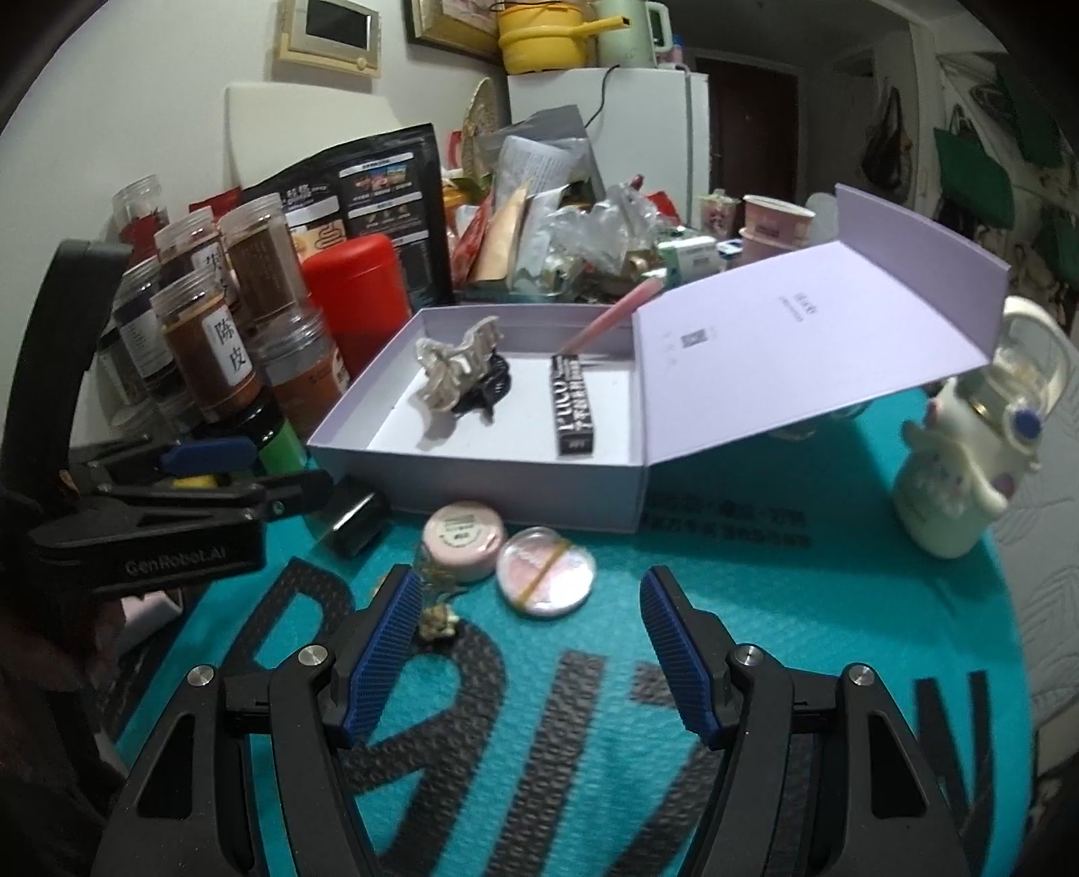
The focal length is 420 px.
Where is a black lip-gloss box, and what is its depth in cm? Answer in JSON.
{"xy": [574, 428], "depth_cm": 30.0}
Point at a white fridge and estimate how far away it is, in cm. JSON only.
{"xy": [649, 129], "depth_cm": 74.7}
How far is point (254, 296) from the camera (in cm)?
27.1
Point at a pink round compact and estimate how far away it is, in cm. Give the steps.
Pixel: (462, 534)
Edge pixels: (443, 569), (489, 507)
Size in the image = √((489 − 443)² + (569 − 507)²) = 77 px
True size ≈ 4.6 cm
Distance from the camera = focal length × true size ÷ size in the image = 420 × 4.6 ÷ 77 = 25.1 cm
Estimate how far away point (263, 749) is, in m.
0.152
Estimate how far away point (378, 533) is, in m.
0.268
